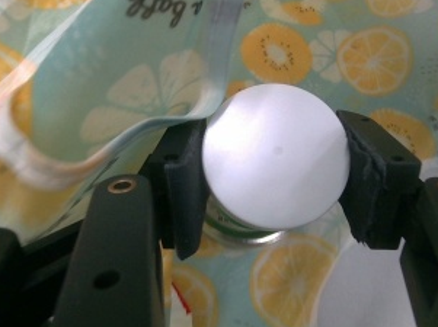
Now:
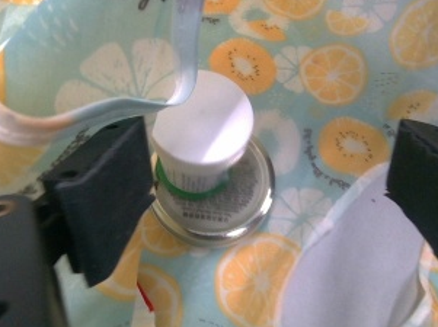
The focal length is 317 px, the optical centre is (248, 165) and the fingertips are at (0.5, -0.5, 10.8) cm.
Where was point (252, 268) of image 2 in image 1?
[287, 270]
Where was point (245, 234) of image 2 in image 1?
[280, 236]
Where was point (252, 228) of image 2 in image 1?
[288, 230]
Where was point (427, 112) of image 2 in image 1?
out of view
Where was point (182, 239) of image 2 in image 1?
[216, 240]
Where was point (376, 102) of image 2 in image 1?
[421, 92]
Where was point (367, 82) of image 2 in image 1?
[412, 69]
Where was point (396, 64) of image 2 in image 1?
out of view
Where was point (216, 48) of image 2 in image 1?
[247, 35]
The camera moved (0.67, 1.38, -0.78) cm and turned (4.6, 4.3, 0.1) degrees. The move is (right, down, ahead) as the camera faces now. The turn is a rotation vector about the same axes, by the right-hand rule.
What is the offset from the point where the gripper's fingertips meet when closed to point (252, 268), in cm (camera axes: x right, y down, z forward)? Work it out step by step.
Same point in image 1: (287, 270)
Lens distortion: small
Without the rotation = (287, 270) rotated by (-4.6, -4.3, -0.1) degrees = (264, 298)
Disparity in y = 298 - 268 = 30 px
Pixels from centre = 298 - 165 = 133 px
Depth = (focal length * move down - pixels from centre * move ahead) / disparity = (317 * 1.38 - 133 * (-0.78)) / 30 = (437.46 - (-103.74)) / 30 = 541.2 / 30 = 18.0 cm
Right of the camera = (x - centre x) * depth / focal length = (252 - 248) * 18.0 / 317 = 0.2 cm
Down from the camera = (y - centre y) * depth / focal length = (268 - 165) * 18.0 / 317 = 5.8 cm
From the fingertips = (right, down, depth) - fingertips = (0.2, 5.8, 18.0) - (0.5, -0.5, 10.8) = (-0.3, 6.3, 7.2) cm
Between the fingers? no
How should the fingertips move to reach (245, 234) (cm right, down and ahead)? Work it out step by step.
Same point in image 1: (280, 236)
Lens distortion: small
Without the rotation = (280, 236) rotated by (-4.6, -4.3, -0.1) degrees = (257, 263)
Disparity in y = 263 - 234 = 29 px
Pixels from centre = 263 - 165 = 98 px
Depth = (focal length * move down - pixels from centre * move ahead) / disparity = (317 * 1.38 - 98 * (-0.78)) / 29 = (437.46 - (-76.44)) / 29 = 513.9 / 29 = 17.7 cm
Right of the camera = (x - centre x) * depth / focal length = (245 - 248) * 17.7 / 317 = -0.2 cm
Down from the camera = (y - centre y) * depth / focal length = (234 - 165) * 17.7 / 317 = 3.9 cm
From the fingertips = (right, down, depth) - fingertips = (-0.2, 3.9, 17.7) - (0.5, -0.5, 10.8) = (-0.7, 4.4, 6.9) cm
Between the fingers? no
